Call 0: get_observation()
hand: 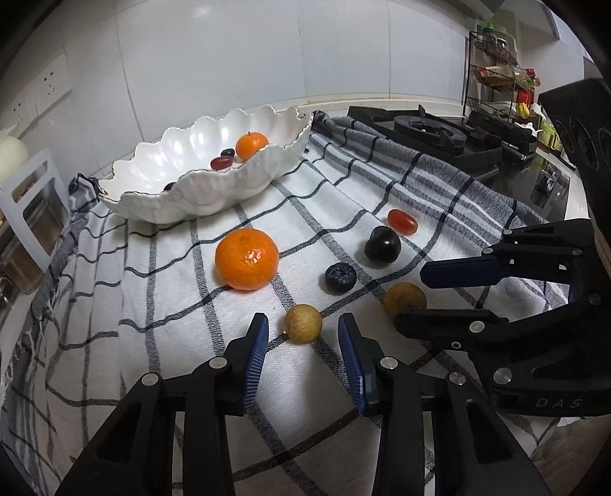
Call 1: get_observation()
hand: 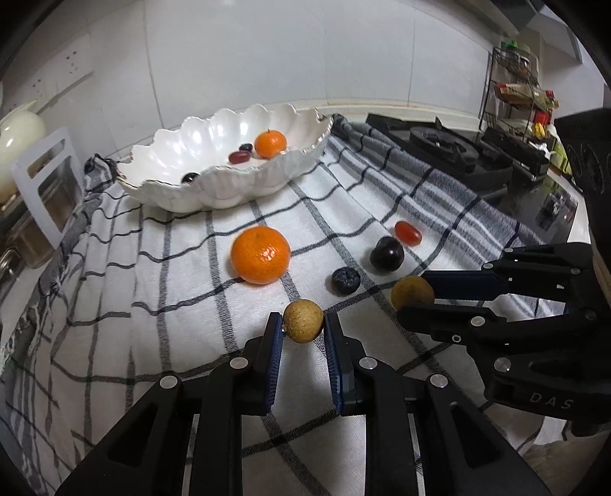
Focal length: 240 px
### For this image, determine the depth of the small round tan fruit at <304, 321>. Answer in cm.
11.2cm.

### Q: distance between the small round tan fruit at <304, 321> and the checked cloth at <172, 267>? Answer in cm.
14.5cm.

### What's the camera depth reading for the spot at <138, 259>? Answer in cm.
19.4cm.

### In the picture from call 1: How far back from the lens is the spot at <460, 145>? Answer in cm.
29.0cm.

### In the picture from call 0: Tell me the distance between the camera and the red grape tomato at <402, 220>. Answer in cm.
18.9cm.

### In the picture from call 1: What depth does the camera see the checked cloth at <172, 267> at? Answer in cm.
19.1cm.

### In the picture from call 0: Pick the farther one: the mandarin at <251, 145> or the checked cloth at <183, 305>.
The mandarin.

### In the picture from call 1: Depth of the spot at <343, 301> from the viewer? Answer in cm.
16.6cm.

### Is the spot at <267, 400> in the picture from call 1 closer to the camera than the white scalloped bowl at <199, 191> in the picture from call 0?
Yes.

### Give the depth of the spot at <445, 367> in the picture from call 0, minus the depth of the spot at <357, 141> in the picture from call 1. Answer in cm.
-21.5cm.

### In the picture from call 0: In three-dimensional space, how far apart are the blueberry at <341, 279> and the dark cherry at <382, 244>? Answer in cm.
4.0cm.

